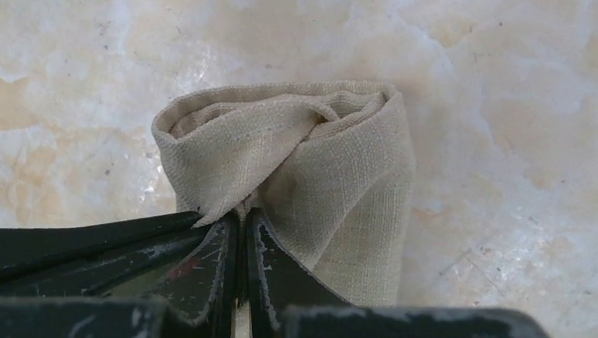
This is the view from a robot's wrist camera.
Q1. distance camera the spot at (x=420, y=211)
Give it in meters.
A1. 0.162 m

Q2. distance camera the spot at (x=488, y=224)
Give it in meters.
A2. 0.157 m

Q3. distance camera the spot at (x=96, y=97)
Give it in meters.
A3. 0.189 m

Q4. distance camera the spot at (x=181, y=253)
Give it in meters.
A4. 0.118 m

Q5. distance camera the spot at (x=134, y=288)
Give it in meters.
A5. 0.105 m

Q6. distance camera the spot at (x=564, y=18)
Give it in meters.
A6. 0.146 m

